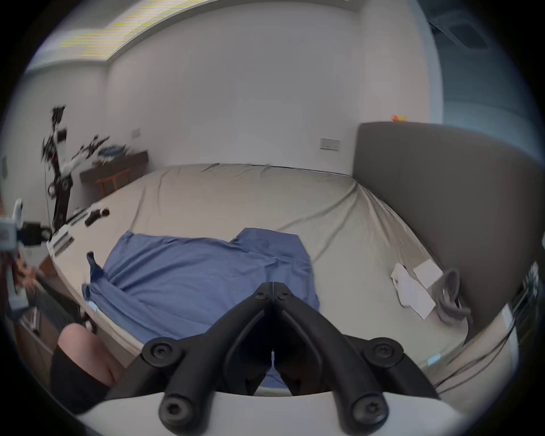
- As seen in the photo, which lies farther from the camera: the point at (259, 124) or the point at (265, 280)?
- The point at (259, 124) is more distant.
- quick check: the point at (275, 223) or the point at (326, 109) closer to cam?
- The closer one is the point at (275, 223).
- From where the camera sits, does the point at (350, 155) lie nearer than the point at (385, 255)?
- No.
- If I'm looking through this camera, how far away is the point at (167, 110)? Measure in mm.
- The depth is 1192 millimeters.
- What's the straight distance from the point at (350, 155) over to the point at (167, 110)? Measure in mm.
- Roughly 1900 millimeters in a straight line.
